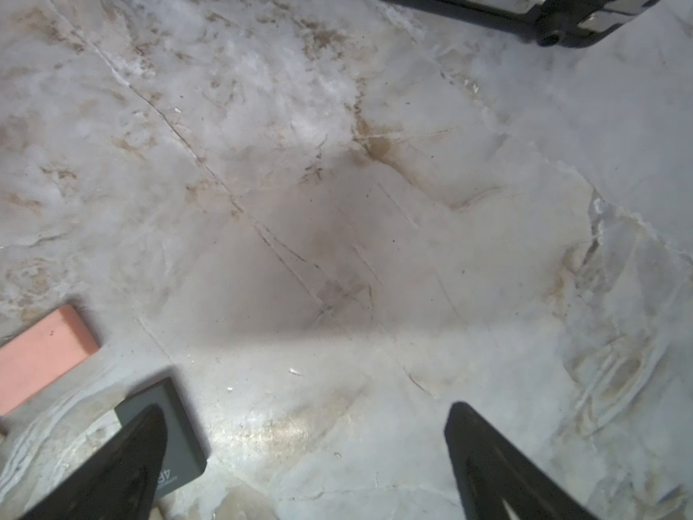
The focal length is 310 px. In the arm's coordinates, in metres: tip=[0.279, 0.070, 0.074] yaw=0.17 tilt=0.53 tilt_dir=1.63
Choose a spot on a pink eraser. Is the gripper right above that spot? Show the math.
Pink eraser: pixel (33, 357)
Where the gripper would land: (301, 359)
Gap right in the image ~ -0.121 m
Gap up in the image ~ 0.006 m
Image right, in the arm's axes = (cos(yaw), sin(yaw)) = (cos(0.17), sin(0.17)) = (0.986, 0.169)
Image up, in the arm's axes = (-sin(yaw), cos(yaw)) = (-0.169, 0.986)
Move = gap right * image right + gap up * image up = -0.121 * (0.986, 0.169) + 0.006 * (-0.169, 0.986) = (-0.120, -0.015) m
Goal = tip + move = (0.279, 0.070) + (-0.120, -0.015) = (0.159, 0.055) m
Length of the move = sqrt((-0.120)**2 + (-0.015)**2) = 0.121 m
Lined up (within 0.02 m)? 0.121 >= 0.02, so no
